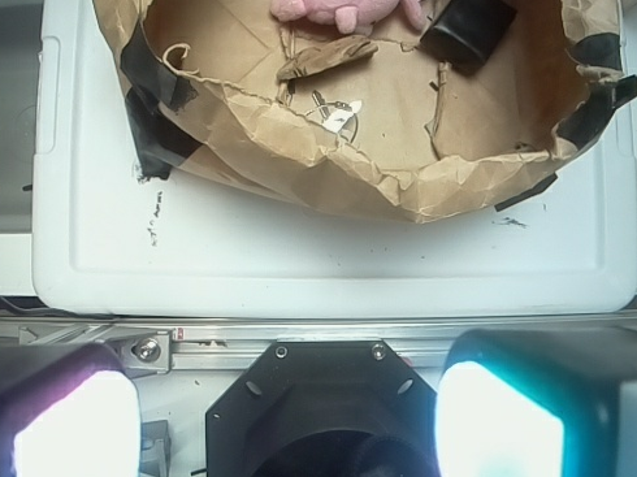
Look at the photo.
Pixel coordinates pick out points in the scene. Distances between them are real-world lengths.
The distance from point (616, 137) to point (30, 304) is 0.426 metres.
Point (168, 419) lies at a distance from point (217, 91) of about 0.217 metres.
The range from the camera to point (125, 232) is 0.274 metres.
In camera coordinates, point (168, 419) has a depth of 0.275 metres.
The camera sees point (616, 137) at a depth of 0.308 metres.
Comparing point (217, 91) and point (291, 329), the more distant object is point (291, 329).
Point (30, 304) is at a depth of 0.270 metres.
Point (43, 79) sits 0.268 metres from the camera.
